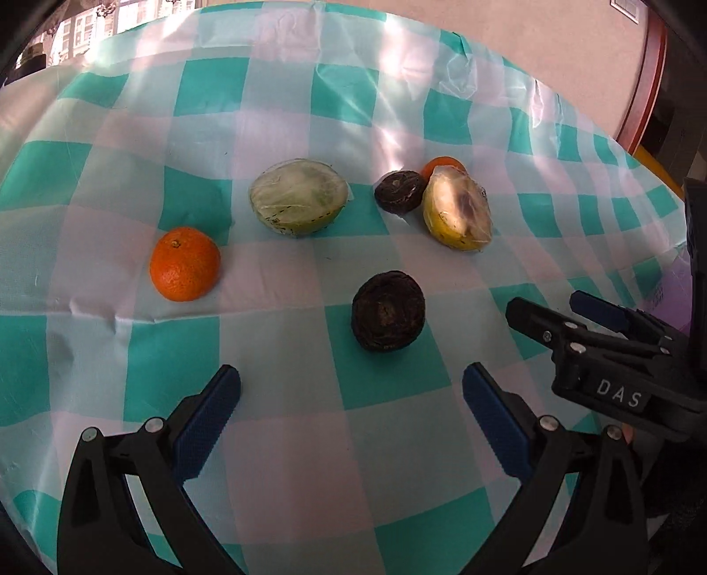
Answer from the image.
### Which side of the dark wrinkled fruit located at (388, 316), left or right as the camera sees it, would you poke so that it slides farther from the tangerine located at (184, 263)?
left

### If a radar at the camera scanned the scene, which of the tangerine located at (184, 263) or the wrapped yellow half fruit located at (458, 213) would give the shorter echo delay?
the tangerine

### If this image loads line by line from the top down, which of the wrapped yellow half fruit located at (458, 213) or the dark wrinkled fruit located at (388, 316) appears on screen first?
the wrapped yellow half fruit

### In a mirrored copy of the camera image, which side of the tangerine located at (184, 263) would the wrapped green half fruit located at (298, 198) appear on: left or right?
left

